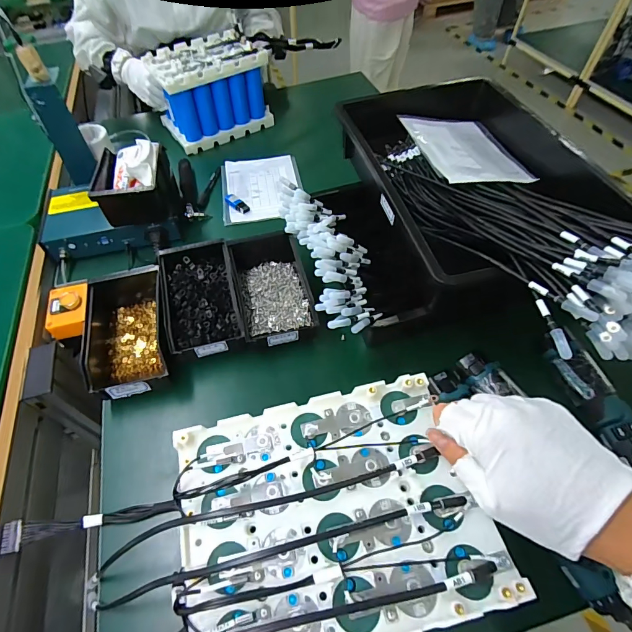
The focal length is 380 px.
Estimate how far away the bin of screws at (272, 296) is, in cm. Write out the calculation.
Endpoints: (259, 235), (285, 344)
Actual size ≈ 17.0 cm
Size in the image = √((285 - 259)² + (344 - 235)²) = 112 px
Depth = focal length · actual size / size in the image = 380 · 17.0 / 112 = 57.7 cm
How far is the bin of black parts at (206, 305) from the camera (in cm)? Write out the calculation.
Endpoints: (186, 245), (210, 354)
Actual size ≈ 16.6 cm
Size in the image = √((210 - 186)² + (354 - 245)²) = 112 px
Depth = focal length · actual size / size in the image = 380 · 16.6 / 112 = 56.3 cm
